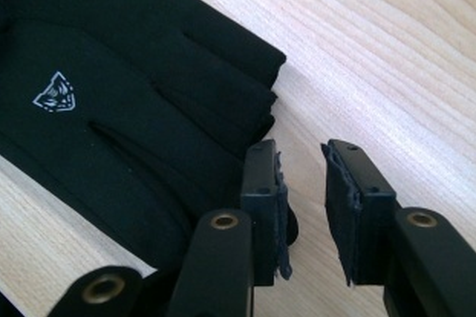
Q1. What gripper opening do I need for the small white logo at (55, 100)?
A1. Around 1.3 centimeters.

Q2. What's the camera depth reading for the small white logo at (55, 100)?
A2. Around 12.7 centimeters.

